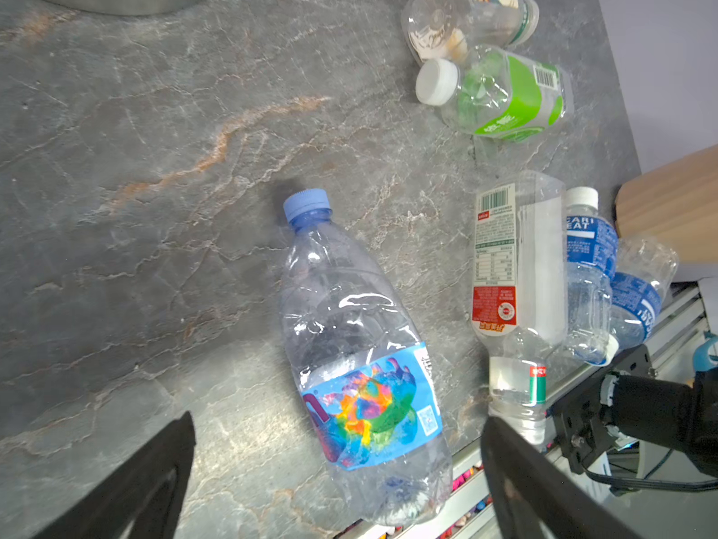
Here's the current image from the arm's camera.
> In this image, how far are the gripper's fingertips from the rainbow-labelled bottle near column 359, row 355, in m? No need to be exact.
0.09 m
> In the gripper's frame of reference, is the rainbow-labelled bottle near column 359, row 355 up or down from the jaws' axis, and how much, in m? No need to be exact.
down by 0.04 m
